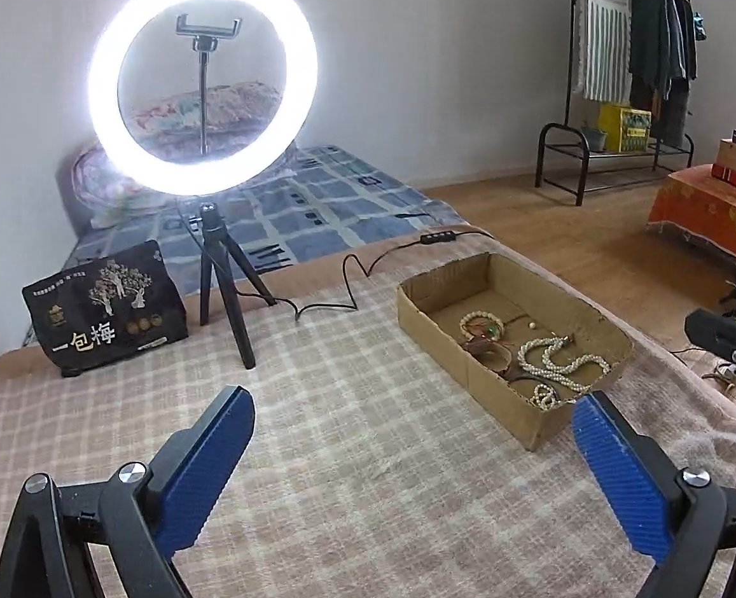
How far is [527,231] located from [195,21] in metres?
1.470

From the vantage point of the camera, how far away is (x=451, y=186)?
2002mm

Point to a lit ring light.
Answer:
(203, 79)

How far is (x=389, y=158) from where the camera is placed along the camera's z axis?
5.991 ft

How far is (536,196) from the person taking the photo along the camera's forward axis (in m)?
1.837

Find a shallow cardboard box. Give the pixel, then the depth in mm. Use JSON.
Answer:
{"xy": [542, 425], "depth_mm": 316}

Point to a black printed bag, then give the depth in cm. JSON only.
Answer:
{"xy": [107, 305], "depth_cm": 45.9}

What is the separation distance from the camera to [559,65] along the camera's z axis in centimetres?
186.7

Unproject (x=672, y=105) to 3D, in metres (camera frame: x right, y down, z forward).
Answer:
(1.848, -1.193, 1.654)

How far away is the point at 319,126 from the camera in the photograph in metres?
1.616

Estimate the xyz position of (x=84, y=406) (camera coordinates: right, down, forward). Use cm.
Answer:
(-38.5, 14.6, 41.1)

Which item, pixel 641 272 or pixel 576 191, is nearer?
pixel 641 272

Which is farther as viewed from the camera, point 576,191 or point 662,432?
point 576,191

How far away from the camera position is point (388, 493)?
322 mm

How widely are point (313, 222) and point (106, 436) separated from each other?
647mm

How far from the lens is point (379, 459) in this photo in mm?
354

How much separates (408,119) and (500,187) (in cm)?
62.6

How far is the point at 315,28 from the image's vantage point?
1.370 meters

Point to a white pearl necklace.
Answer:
[558,369]

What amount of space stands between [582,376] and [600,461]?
36.4 cm

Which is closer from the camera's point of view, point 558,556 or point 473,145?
point 558,556
